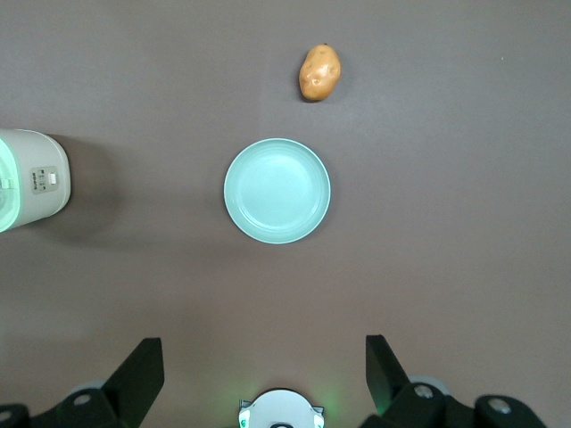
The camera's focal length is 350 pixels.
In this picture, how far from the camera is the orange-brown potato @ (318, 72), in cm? approx. 57.0 cm
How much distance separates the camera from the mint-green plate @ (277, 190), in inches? approx. 25.7 in
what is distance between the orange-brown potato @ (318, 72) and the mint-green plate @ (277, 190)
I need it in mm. approx. 219 mm
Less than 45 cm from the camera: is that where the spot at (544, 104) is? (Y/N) N
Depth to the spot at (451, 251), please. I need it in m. approx. 0.689 m
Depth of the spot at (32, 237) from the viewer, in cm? approx. 68.0 cm
